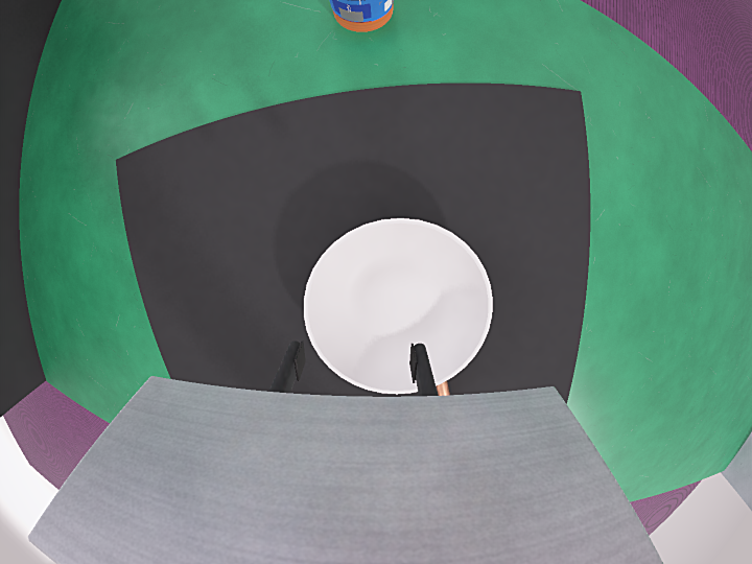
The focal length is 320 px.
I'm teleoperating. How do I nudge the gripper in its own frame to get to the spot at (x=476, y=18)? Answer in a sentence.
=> Your fingertips get to the spot at (x=476, y=18) if you move the hand 8.4 cm to the right, 20.2 cm up and 11.1 cm forward.
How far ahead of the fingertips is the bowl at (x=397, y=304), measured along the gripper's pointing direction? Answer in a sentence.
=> Along where the gripper points, the separation between its tips and the bowl is 9.6 cm.
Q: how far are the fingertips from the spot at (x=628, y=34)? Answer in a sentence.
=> The distance separating the spot at (x=628, y=34) from the fingertips is 35.0 cm.
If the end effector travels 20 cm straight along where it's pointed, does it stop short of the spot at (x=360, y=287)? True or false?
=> false
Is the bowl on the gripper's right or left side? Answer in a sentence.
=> The side of the gripper that the bowl is on is the right.
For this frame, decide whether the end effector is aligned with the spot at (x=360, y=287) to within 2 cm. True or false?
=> true
